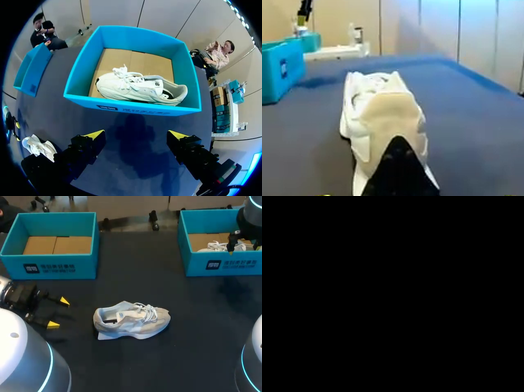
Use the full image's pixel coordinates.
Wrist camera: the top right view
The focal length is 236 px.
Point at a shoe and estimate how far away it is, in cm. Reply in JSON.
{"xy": [382, 135], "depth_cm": 20.2}
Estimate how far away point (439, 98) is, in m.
0.57
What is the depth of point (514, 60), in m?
2.47
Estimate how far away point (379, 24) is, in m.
2.32
